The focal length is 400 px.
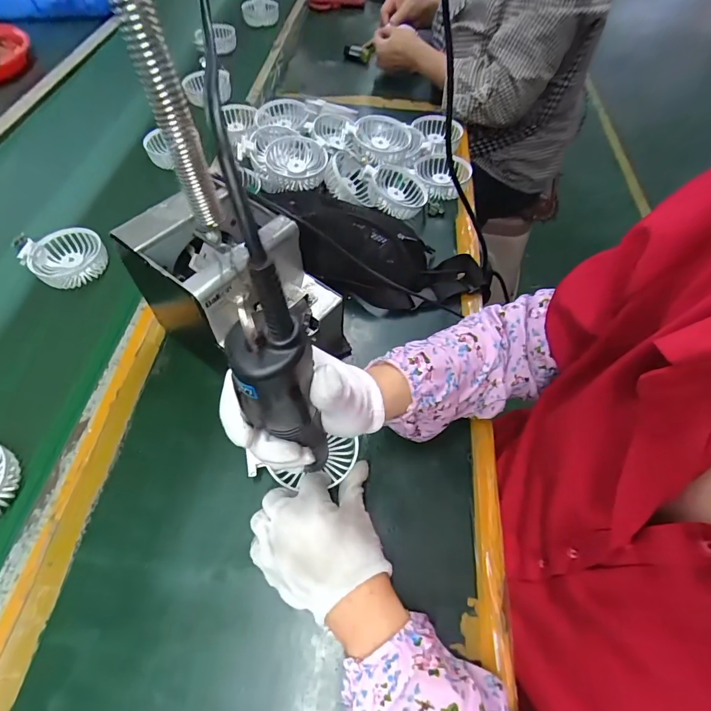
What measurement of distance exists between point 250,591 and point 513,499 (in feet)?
0.827

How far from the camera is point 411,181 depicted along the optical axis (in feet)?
2.032

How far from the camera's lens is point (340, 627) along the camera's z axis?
0.297m

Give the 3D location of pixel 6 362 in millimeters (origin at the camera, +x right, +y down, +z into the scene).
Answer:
(-730, 14, 844)

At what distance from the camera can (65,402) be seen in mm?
944

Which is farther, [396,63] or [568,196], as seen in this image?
[568,196]

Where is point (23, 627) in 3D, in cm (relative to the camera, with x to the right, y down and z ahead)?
(-26.8, 21.9, 32.6)

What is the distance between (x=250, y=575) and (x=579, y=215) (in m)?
1.849

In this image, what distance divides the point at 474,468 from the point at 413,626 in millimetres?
162

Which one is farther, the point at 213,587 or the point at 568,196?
the point at 568,196

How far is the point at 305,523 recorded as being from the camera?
0.312m

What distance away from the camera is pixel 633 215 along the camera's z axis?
1.720 meters

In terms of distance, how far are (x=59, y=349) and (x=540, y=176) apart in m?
1.153

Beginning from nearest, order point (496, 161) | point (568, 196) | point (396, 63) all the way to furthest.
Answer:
1. point (396, 63)
2. point (496, 161)
3. point (568, 196)

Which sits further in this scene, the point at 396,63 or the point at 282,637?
the point at 396,63

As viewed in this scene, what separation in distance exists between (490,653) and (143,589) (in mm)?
292

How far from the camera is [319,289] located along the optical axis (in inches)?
16.65

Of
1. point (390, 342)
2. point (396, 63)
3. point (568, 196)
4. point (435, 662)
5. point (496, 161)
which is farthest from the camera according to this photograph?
point (568, 196)

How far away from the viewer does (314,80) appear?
0.817 meters

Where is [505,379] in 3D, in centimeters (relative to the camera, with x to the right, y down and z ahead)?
(13.7, 2.2, 36.8)

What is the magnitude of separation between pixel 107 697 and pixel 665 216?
20.48 inches

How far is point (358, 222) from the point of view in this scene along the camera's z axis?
497 millimetres

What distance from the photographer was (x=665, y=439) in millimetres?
212
